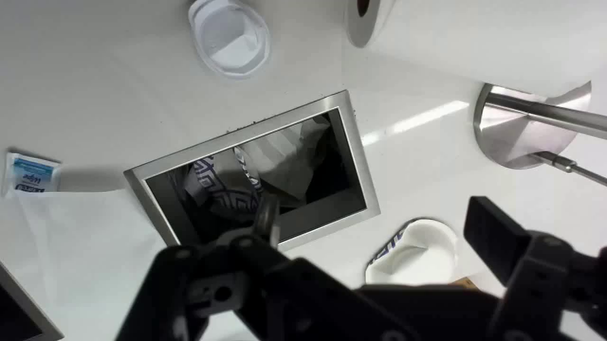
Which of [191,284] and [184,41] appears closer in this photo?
[191,284]

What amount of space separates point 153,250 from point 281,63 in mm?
285

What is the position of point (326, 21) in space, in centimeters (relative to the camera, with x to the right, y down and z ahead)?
(2.5, -17.4, 40.0)

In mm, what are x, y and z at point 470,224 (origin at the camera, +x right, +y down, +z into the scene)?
(74, 24, 155)

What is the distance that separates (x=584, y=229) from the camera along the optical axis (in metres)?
0.60

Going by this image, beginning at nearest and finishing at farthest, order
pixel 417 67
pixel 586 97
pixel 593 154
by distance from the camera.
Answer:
1. pixel 417 67
2. pixel 586 97
3. pixel 593 154

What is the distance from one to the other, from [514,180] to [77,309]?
650 millimetres

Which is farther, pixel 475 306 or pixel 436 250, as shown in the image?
pixel 436 250

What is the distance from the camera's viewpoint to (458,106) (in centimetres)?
47.1

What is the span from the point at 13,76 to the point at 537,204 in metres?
0.72

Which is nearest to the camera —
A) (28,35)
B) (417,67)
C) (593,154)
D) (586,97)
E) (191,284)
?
(191,284)

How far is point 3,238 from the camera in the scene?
1.350 feet

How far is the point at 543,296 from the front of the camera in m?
0.08

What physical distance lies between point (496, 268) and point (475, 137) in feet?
1.33

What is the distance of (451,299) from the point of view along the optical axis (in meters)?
0.09

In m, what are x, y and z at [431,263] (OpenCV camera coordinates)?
(0.196, 0.142, 0.540)

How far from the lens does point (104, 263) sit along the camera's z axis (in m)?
0.44

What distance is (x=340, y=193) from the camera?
1.713 ft

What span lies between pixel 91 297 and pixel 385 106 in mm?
458

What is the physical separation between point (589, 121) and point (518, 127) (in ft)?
0.28

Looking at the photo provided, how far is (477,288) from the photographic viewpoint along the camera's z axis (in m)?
0.60

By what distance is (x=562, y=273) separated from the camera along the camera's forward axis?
0.304ft

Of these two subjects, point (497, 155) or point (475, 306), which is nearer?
point (475, 306)
